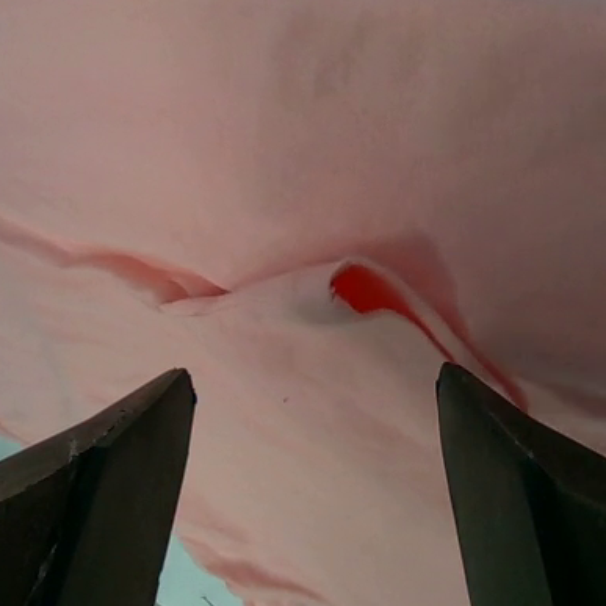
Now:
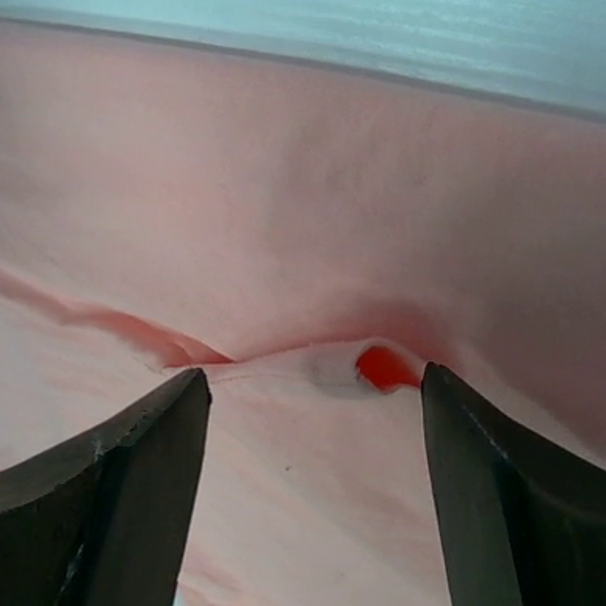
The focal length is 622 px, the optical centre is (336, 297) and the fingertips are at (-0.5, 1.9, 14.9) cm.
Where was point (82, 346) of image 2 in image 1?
[82, 292]
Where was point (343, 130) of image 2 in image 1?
[330, 24]
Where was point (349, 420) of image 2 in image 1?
[340, 346]
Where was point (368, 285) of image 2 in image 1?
[358, 199]
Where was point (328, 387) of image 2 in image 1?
[316, 313]
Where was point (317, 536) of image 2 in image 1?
[320, 476]
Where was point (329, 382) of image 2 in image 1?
[317, 308]
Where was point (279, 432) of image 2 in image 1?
[274, 362]
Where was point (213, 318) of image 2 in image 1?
[207, 248]
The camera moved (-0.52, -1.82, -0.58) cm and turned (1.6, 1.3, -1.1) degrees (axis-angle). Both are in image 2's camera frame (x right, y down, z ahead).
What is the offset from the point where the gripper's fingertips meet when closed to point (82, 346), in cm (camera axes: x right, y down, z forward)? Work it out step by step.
Same point in image 1: (82, 292)
Lens distortion: small
With the camera's turn undone = (82, 292) rotated by (-1.6, -1.3, 1.1) degrees = (65, 304)
Shift in y = 304 - 346 = -42 px
Pixels from centre = 304 - 297 = 7 px
Depth = (focal length * move down - pixels from centre * move ahead) / shift = (622 * (-1.82) - 7 * (-0.58)) / (-42) = (-1132.04 - (-4.06)) / (-42) = -1127.98 / (-42) = 26.9 cm
Right of the camera = (x - centre x) * depth / focal length = (82 - 336) * 26.9 / 622 = -11.0 cm
Down from the camera = (y - centre y) * depth / focal length = (346 - 297) * 26.9 / 622 = 2.1 cm
Offset = (right, down, depth) - fingertips = (-11.0, 2.1, 26.9) - (-0.5, 1.9, 14.9) = (-10.5, 0.2, 12.0) cm
Between the fingers? no
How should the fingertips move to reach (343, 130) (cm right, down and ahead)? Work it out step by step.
Same point in image 1: (330, 24)
Lens distortion: small
With the camera's turn undone = (330, 24) rotated by (-1.6, -1.3, 1.1) degrees = (321, 44)
Shift in y = 44 - 130 = -86 px
Pixels from centre = 44 - 297 = -253 px
Depth = (focal length * move down - pixels from centre * move ahead) / shift = (622 * (-1.82) - (-253) * (-0.58)) / (-86) = (-1132.04 - 146.74) / (-86) = -1278.78 / (-86) = 14.9 cm
Right of the camera = (x - centre x) * depth / focal length = (343 - 336) * 14.9 / 622 = 0.2 cm
Down from the camera = (y - centre y) * depth / focal length = (130 - 297) * 14.9 / 622 = -4.0 cm
Offset = (right, down, depth) - fingertips = (0.2, -4.0, 14.9) - (-0.5, 1.9, 14.9) = (0.7, -5.9, 0.0) cm
Between the fingers? no
